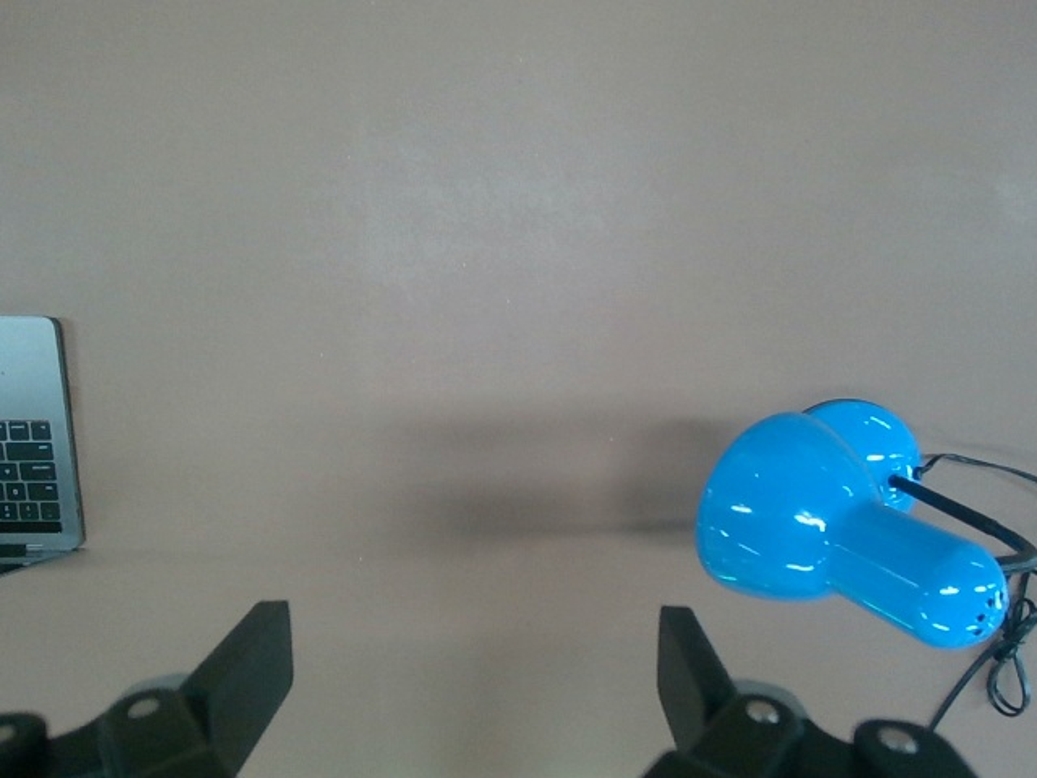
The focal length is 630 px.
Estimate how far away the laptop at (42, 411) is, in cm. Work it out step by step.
True size ≈ 22.2 cm
Edge pixels: (42, 316), (42, 561)
Apparent size = 561 - 316 = 245 px
Depth = focal length * true size / apparent size = 630 * 22.2 / 245 = 57.1 cm
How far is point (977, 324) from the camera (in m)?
0.554
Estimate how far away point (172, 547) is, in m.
0.574
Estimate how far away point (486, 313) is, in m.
0.546
